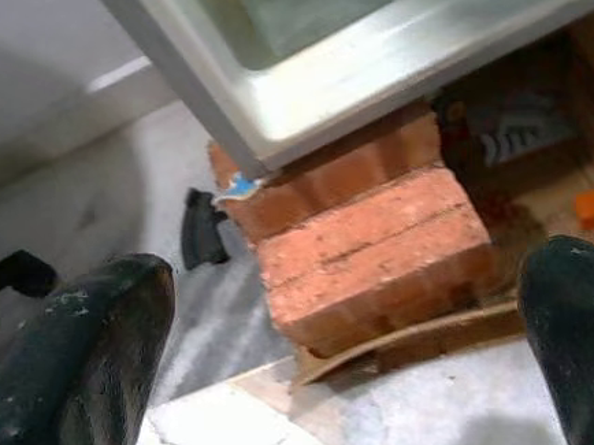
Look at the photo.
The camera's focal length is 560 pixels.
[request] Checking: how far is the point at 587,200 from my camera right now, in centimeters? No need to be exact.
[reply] The camera is 55 cm from the point at 587,200.
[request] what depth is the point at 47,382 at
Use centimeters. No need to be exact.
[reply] The depth is 6 cm.
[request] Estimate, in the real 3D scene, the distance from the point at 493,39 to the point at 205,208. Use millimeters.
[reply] Around 479 mm, point to point.
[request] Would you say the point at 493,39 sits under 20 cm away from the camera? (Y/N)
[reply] N.
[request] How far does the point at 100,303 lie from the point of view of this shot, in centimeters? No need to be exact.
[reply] 7 cm, roughly.
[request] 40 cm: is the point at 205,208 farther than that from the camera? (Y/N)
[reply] Y.
